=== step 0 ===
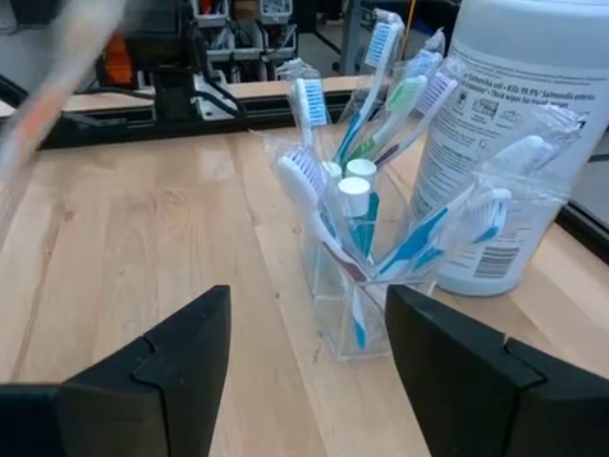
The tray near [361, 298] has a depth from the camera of 261 mm.
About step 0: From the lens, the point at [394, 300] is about 103 mm away.
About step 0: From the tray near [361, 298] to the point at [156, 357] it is 206 mm.
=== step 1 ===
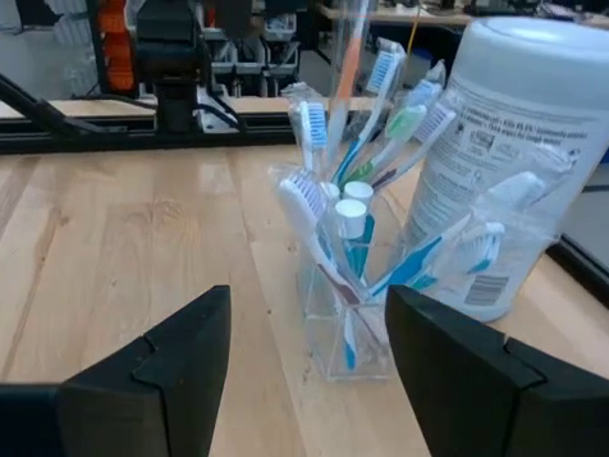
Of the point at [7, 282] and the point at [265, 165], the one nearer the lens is the point at [7, 282].
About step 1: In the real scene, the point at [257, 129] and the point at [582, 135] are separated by 402 mm, point to point.
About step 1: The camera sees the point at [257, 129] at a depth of 573 mm.
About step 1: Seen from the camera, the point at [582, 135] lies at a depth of 251 mm.
